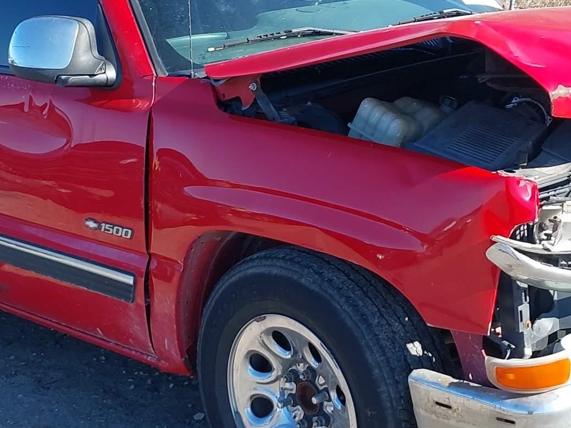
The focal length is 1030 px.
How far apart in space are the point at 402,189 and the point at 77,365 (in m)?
2.38

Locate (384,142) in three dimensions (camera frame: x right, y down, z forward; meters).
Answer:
(0.28, -0.20, 2.91)

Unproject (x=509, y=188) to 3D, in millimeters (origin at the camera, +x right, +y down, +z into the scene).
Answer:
(548, -62, 2556)

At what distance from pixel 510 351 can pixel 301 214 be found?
2.23 feet

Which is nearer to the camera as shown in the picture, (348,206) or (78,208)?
(348,206)

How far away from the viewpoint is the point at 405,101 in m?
3.09

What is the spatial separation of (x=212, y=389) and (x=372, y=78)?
3.76 ft

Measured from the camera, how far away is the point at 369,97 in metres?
3.28

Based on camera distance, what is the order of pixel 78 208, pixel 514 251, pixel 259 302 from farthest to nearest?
1. pixel 78 208
2. pixel 259 302
3. pixel 514 251

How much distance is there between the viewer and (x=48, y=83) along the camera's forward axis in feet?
11.9

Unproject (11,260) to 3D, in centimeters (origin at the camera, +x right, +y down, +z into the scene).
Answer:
(-107, 18, 398)

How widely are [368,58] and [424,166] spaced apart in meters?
0.74

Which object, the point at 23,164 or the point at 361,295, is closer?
the point at 361,295

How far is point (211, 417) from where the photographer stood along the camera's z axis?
339 cm

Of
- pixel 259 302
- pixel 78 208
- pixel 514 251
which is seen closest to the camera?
pixel 514 251

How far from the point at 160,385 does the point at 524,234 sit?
2.20 metres

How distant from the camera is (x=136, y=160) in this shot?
11.2 ft

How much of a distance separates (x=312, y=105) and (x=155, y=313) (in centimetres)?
90

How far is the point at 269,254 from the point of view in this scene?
310 cm

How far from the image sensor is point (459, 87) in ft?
10.9

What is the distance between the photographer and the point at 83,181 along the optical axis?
11.8 ft

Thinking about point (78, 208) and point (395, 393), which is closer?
point (395, 393)

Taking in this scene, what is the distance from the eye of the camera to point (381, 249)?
275 centimetres
